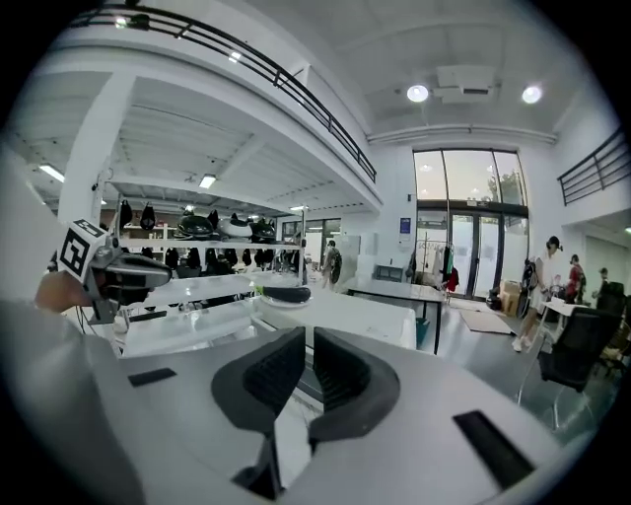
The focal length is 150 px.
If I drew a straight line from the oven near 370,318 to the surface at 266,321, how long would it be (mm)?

278 millimeters

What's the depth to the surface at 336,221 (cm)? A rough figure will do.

490 centimeters

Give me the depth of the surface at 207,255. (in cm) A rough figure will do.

151 centimeters

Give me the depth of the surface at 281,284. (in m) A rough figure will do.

1.73 meters

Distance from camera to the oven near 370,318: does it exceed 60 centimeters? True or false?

False

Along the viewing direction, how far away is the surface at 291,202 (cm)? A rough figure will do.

402 centimeters

